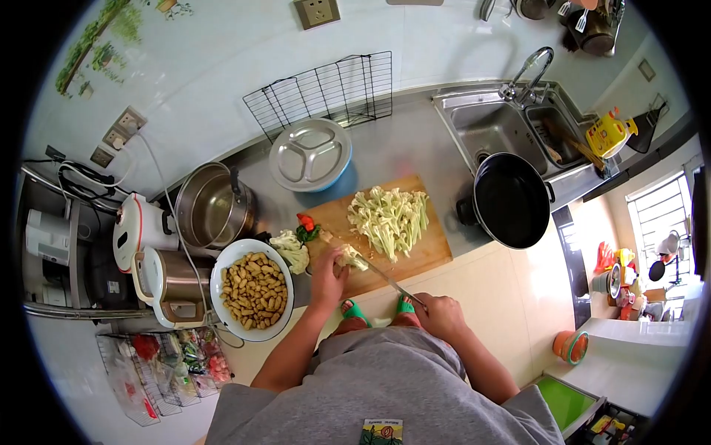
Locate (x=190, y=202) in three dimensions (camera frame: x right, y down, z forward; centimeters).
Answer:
(-52.9, -6.7, 55.5)

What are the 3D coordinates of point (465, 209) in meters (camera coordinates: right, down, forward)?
(0.261, -0.037, 0.538)

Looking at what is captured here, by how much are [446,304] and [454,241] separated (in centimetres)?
28.0

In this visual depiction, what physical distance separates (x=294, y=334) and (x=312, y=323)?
44 millimetres

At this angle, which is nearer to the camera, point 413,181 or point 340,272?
point 340,272

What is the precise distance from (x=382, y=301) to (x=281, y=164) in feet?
3.135

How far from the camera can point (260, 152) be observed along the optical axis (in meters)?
0.689

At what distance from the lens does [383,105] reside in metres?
0.637

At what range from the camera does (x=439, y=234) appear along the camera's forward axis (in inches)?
22.38

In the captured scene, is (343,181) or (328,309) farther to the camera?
(343,181)

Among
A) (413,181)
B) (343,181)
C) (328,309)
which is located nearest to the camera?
(328,309)

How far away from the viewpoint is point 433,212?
58.2 centimetres

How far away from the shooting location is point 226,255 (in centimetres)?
55.6

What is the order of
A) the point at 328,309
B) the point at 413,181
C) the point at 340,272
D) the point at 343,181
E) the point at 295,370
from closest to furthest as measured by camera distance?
the point at 295,370
the point at 328,309
the point at 340,272
the point at 413,181
the point at 343,181

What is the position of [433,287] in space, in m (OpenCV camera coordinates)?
(0.424, 0.375, 1.274)

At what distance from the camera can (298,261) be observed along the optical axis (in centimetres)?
54.2

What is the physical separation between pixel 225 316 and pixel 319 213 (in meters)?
0.408

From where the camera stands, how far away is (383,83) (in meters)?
0.553

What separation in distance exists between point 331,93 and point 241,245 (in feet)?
1.597

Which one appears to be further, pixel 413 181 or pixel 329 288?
pixel 413 181

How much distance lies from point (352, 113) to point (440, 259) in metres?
0.504

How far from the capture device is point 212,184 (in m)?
0.633

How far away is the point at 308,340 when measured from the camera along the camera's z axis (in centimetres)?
39.9
